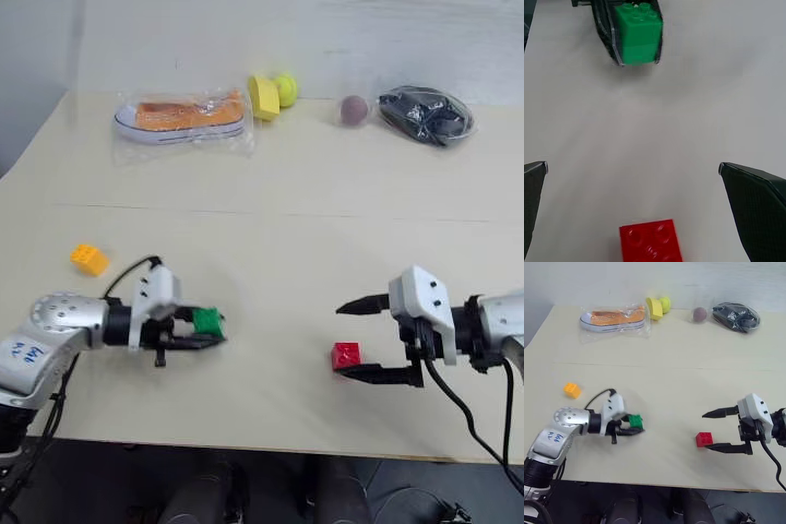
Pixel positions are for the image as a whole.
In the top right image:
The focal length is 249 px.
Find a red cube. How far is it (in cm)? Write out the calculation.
Location: (653, 252)
Opposite edges: (622, 258), (679, 249)
Apparent span = sqrt((679 - 622)**2 + (258 - 249)**2) = 58 px
True span ~ 3.0 cm
Distance from the camera = focal length * true span / apparent span = 249 * 3.0 / 58 = 12.9 cm
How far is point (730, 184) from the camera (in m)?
0.094
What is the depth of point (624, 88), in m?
0.249
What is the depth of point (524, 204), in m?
0.079
